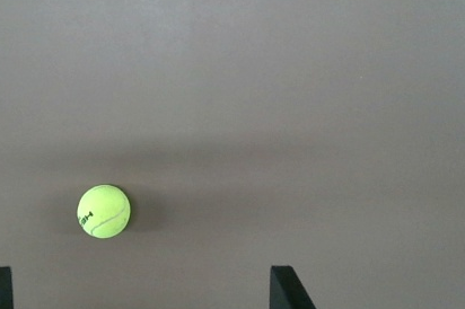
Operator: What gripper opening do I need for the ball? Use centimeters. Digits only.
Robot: 6.6
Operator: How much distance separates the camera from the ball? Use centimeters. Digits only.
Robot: 53.5
